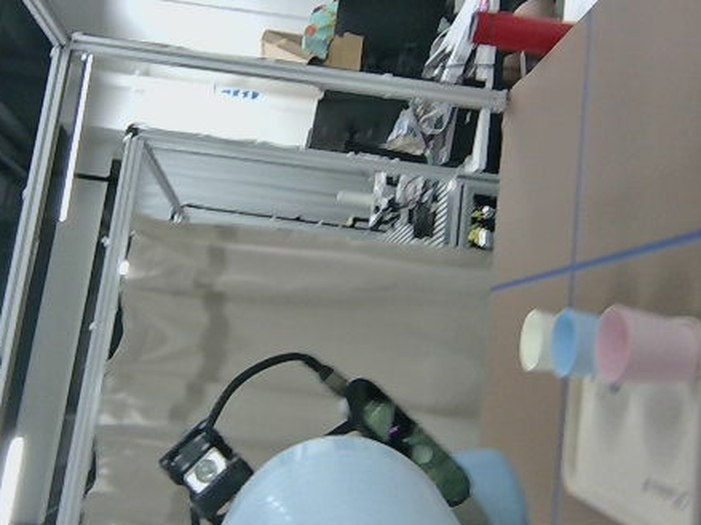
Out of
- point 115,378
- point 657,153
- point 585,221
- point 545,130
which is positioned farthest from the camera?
point 115,378

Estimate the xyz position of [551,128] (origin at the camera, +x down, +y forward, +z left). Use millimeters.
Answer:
(-225, 1252, -335)

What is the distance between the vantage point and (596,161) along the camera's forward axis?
1058mm

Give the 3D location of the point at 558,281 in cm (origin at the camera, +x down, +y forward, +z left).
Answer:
(2.8, 114.2, -31.2)

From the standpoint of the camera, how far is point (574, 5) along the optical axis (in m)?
1.50

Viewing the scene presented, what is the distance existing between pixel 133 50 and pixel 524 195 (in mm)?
819

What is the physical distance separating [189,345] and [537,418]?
43.11 inches

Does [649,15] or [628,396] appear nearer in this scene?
[628,396]

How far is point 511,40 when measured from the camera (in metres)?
1.38

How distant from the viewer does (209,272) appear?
2.01 m

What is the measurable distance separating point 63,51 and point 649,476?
1.26 m

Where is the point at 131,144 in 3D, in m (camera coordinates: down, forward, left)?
(-0.339, 2.069, 0.628)

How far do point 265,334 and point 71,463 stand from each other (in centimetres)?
60.7

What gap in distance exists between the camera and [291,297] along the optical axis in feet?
6.63

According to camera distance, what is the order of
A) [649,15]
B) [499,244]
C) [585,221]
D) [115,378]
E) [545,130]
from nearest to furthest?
[649,15]
[585,221]
[545,130]
[499,244]
[115,378]

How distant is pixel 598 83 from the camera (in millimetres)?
1084

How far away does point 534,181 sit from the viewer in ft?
4.31

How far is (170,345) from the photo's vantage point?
1.98 meters

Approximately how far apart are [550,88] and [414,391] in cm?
99.6

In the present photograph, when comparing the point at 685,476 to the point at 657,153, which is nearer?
the point at 685,476

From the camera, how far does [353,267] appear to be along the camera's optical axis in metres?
2.04

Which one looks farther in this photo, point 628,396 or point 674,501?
point 628,396

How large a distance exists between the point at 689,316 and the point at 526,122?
0.69 m
